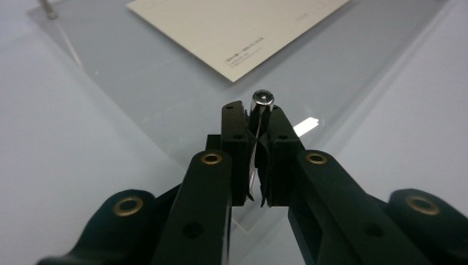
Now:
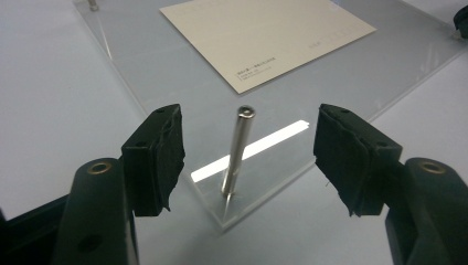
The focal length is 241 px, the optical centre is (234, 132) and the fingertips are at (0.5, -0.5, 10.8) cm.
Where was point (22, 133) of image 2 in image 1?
out of view
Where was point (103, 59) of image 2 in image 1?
[72, 70]
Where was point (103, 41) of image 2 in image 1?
[69, 51]
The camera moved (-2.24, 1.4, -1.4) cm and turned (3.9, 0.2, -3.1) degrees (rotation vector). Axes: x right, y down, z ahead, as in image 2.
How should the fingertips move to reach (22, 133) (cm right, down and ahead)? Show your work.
Match in image 1: out of view, so can't triangulate
Depth ≈ 16.8 cm
Right of the camera ≈ -15.0 cm
Down from the camera ≈ 0.0 cm
Offset = (right, down, depth) - fingertips = (-15.0, 0.0, 16.8) - (0.5, -0.5, 10.8) = (-15.5, 0.5, 6.0) cm
Would the fingertips close on that exact spot? no
